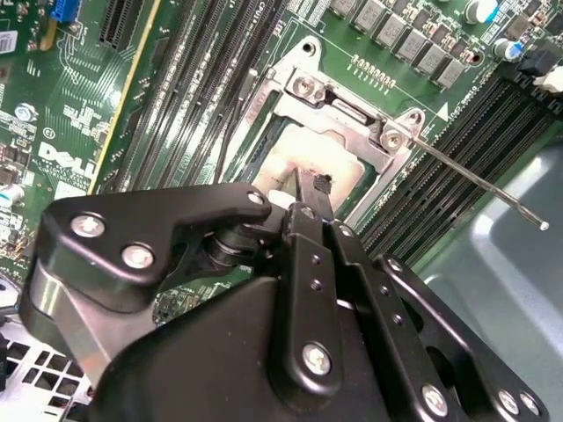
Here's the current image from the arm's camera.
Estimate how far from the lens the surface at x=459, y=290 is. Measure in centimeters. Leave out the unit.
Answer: 17.2
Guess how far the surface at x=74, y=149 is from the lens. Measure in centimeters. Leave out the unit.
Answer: 15.9
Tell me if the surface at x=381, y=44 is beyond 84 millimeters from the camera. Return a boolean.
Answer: True
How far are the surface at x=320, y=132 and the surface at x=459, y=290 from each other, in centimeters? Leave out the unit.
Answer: 10.6
